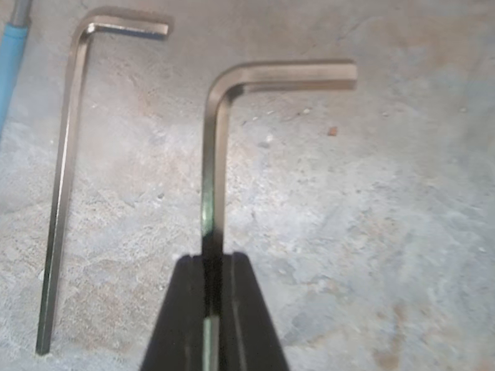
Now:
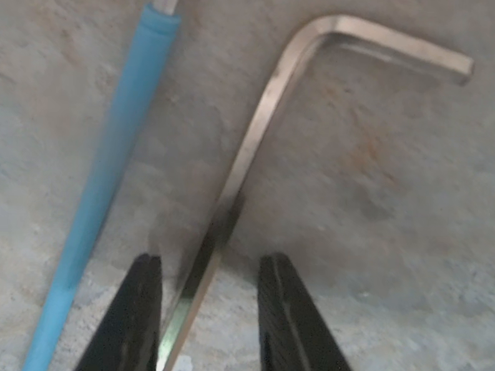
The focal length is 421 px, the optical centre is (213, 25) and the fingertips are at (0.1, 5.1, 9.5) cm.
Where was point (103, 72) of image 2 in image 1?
out of view
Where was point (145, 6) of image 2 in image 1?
[7, 24]
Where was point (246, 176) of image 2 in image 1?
[76, 123]
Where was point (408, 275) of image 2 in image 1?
[184, 180]
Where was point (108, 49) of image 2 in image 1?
out of view
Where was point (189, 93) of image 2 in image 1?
[39, 74]
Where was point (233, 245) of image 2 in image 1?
[77, 173]
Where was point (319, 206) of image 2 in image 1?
[123, 139]
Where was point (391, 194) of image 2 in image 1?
[163, 127]
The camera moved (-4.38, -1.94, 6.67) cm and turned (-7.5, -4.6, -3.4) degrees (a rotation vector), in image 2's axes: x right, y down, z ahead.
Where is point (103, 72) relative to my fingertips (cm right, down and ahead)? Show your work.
In image 1: out of view, so can't triangulate
Depth ≈ 8.4 cm
Right of the camera = (x − centre x) × depth / focal length = (103 − 213) × 8.4 / 421 = -2.2 cm
Down from the camera = (y − centre y) × depth / focal length = (72 − 25) × 8.4 / 421 = 0.9 cm
Offset = (right, down, depth) − fingertips = (-2.2, 0.9, 8.4) − (0.1, 5.1, 9.5) = (-2.3, -4.2, -1.1) cm
Would the fingertips close on that exact spot? no
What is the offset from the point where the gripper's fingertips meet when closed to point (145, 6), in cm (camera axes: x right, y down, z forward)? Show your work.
In image 1: (7, 24)
Lens distortion: small
Corrected for the turn = (7, 24) rotated by (7.5, 4.6, 3.4) degrees = (48, -41)
Disparity in x = 48 − 145 = -97 px
Pixels from centre = 48 − 213 = -165 px
Depth = (focal length × move right − pixels from centre × move ahead) / disparity = (421 × (-4.38) − (-165) × 6.67) / (-97) = (-1843.98 − (-1100.55)) / (-97) = -743.43 / (-97) = 7.7 cm
Right of the camera = (x − centre x) × depth / focal length = (145 − 213) × 7.7 / 421 = -1.2 cm
Down from the camera = (y − centre y) × depth / focal length = (6 − 25) × 7.7 / 421 = -0.3 cm
Offset = (right, down, depth) − fingertips = (-1.2, -0.3, 7.7) − (0.1, 5.1, 9.5) = (-1.3, -5.4, -1.8) cm
Would the fingertips close on that exact spot? no
